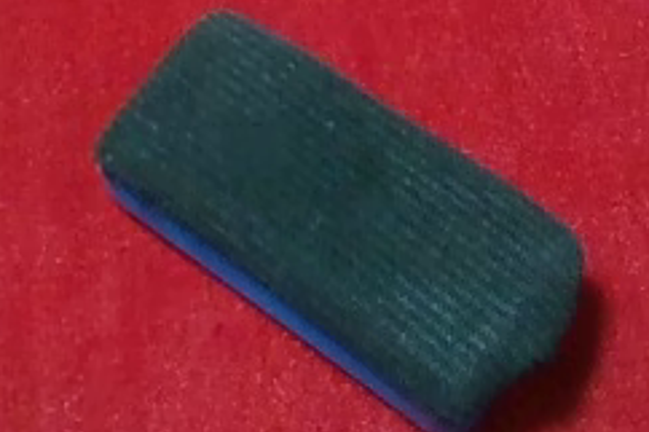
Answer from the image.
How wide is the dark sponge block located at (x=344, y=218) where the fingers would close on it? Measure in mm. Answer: 55 millimetres
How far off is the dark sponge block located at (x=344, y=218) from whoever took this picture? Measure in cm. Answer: 37.2 centimetres
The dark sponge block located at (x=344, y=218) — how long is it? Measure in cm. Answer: 11.6 centimetres
